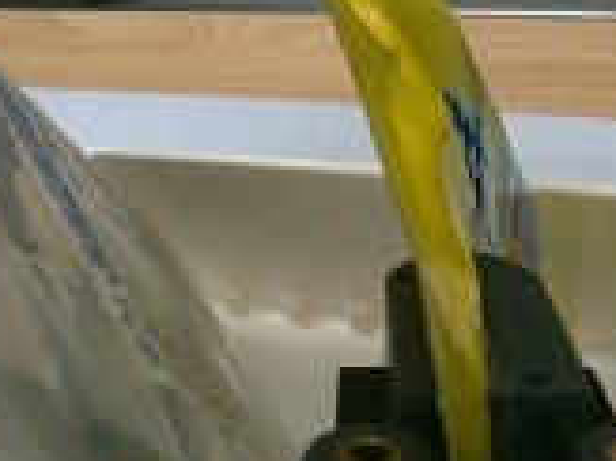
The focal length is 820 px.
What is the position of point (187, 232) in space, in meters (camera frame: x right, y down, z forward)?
(-0.041, 0.001, 0.293)

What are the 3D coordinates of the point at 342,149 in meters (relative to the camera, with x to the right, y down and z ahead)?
(0.016, -0.035, 0.356)

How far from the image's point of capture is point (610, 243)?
0.717 ft

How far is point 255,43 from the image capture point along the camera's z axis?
434 mm

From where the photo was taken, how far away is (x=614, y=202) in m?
0.20

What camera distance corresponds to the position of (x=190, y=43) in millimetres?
447

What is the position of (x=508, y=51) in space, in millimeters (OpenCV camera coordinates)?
(95, -85, 384)

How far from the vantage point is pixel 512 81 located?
0.37m

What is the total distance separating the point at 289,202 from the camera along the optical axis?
25.3 cm

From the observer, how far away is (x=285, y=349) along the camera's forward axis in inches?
12.16

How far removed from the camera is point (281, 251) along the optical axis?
0.28 metres

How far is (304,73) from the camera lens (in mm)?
413
